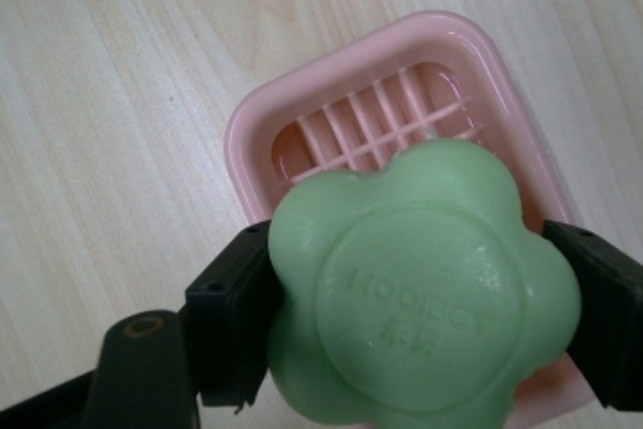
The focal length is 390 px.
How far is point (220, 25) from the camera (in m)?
0.144
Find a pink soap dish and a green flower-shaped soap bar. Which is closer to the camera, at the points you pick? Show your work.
Pink soap dish: pixel (413, 84), depth ≈ 12.3 cm
Green flower-shaped soap bar: pixel (431, 308), depth ≈ 6.6 cm
Depths: 6.6 < 12.3
Answer: green flower-shaped soap bar
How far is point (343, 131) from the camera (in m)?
0.124
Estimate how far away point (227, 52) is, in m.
0.144
